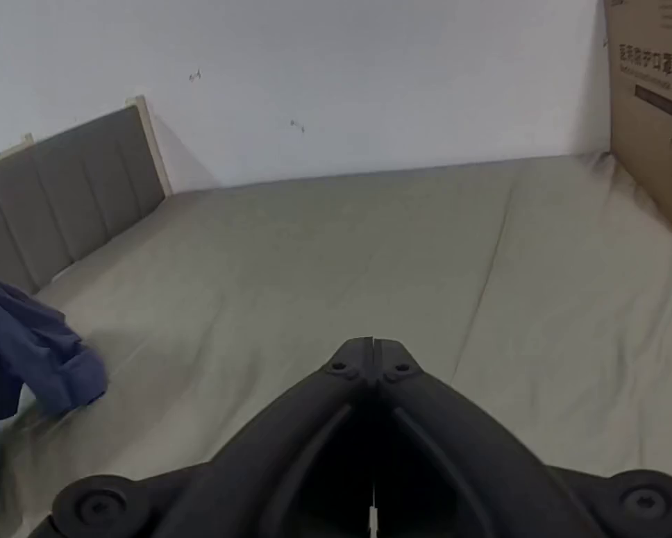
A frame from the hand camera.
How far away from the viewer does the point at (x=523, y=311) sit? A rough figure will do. 52 centimetres.
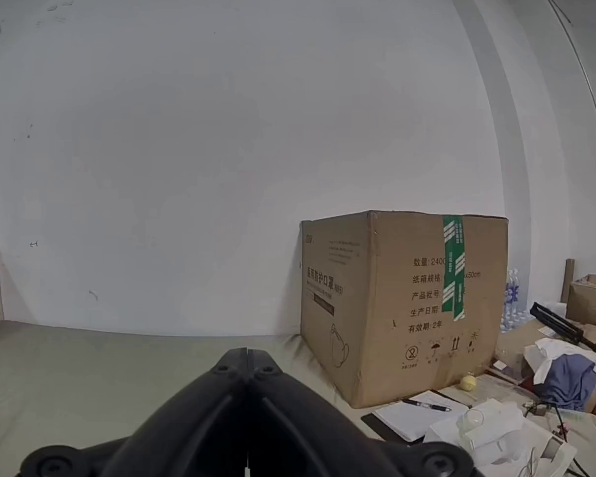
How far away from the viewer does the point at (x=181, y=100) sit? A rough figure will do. 107 centimetres.
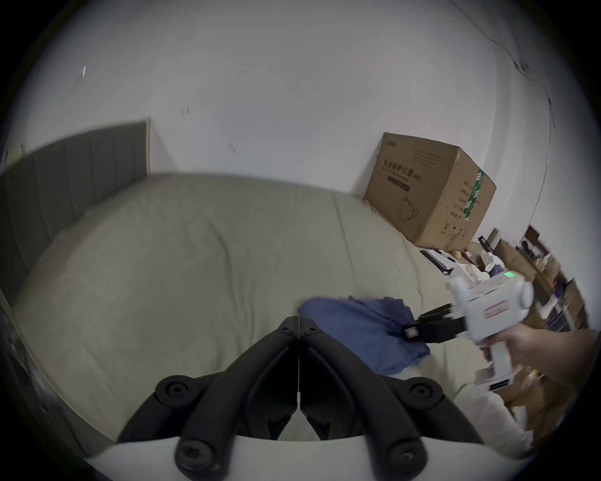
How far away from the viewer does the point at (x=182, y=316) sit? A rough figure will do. 24 centimetres.
